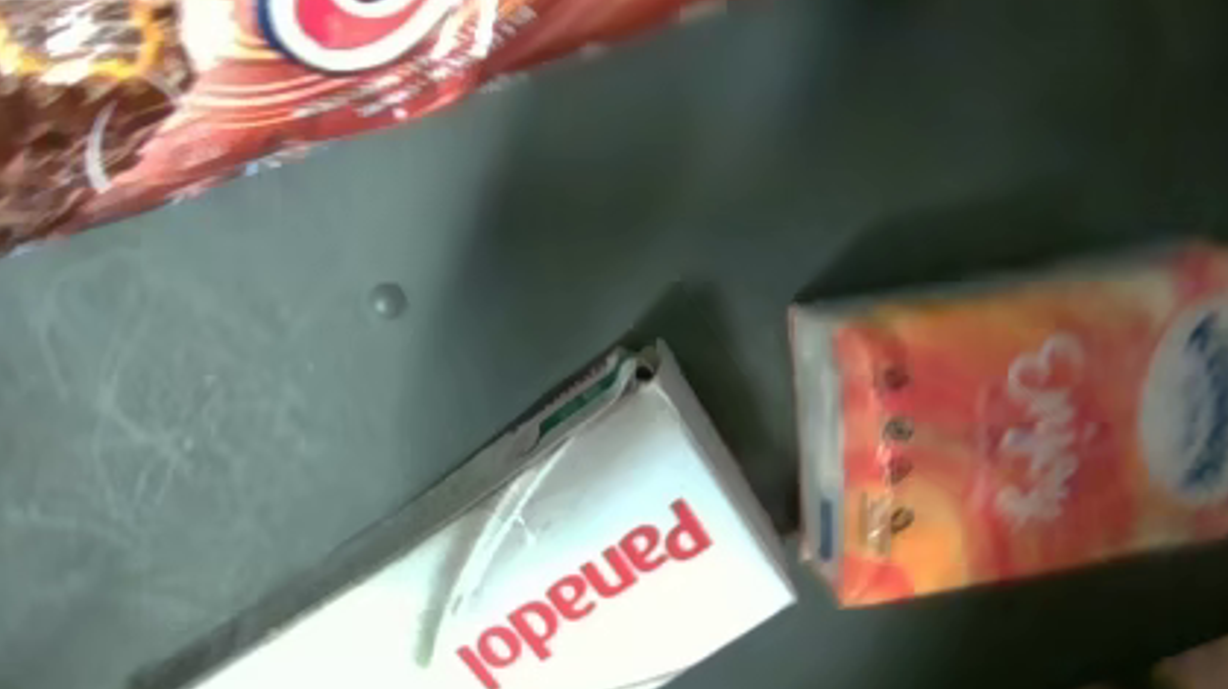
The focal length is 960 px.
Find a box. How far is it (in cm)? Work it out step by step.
Pixel: (1024, 406)
Edge pixels: (1007, 284), (1054, 570)
Size in pixels = sqrt((1054 - 1007)^2 + (570 - 284)^2) = 290 px
Actual size: about 5.0 cm
Depth = focal length * actual size / size in pixels = 960 * 5.0 / 290 = 16.6 cm
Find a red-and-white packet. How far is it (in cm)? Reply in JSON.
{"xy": [33, 86], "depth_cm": 13.9}
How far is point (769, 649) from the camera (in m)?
0.191
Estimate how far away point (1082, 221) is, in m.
0.175
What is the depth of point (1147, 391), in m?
0.154
